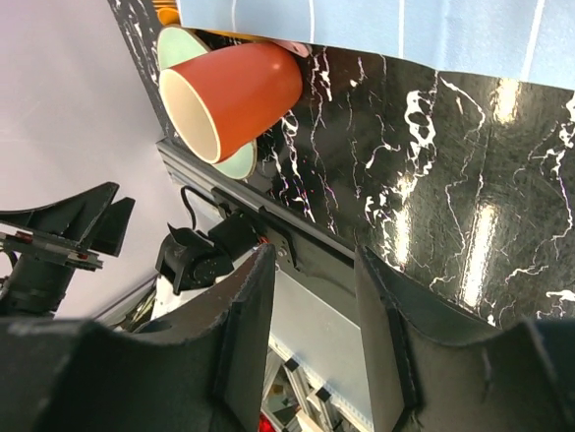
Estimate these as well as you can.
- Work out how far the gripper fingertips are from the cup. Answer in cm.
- 18.3 centimeters
